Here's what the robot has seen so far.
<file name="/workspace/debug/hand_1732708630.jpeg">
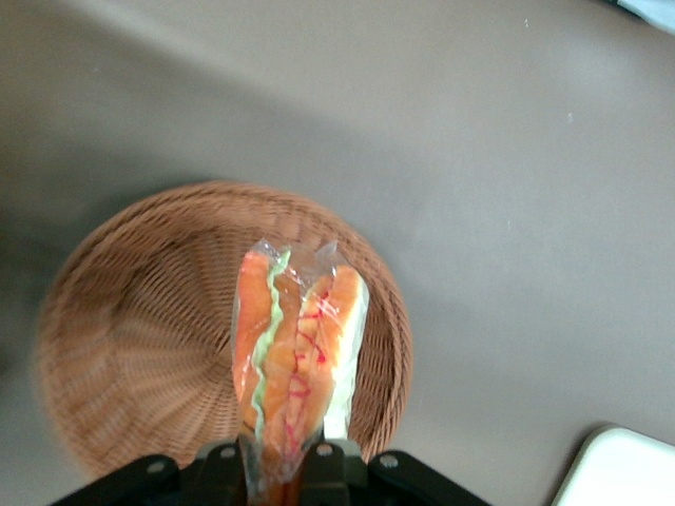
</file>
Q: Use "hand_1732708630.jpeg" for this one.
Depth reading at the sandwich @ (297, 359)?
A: Its depth is about 14 cm.
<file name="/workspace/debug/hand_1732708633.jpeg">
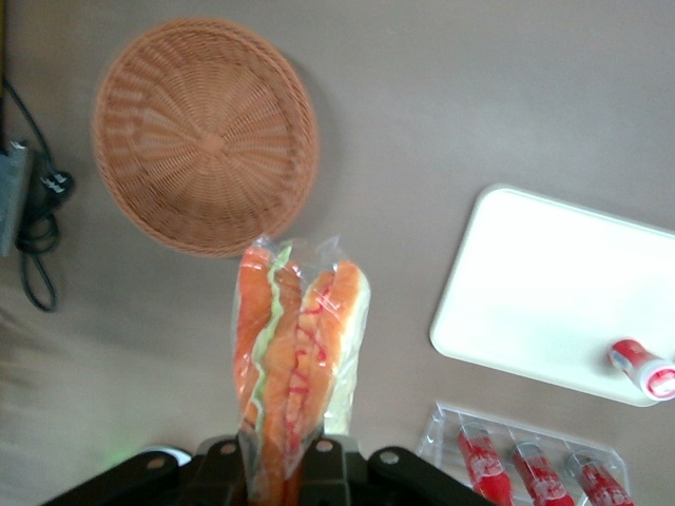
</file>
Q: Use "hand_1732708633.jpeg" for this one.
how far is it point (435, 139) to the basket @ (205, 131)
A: It comes to 31 cm.
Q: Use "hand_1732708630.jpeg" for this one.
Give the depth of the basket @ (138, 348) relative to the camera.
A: 35 cm or so.
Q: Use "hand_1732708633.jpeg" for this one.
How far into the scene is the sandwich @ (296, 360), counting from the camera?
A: The depth is 15 cm.
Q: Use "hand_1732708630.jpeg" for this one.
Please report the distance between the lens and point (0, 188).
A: 33 cm.
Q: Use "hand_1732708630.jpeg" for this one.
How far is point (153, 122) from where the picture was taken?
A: Its depth is about 33 cm.
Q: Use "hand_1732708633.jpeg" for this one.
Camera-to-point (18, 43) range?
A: 55 cm from the camera.
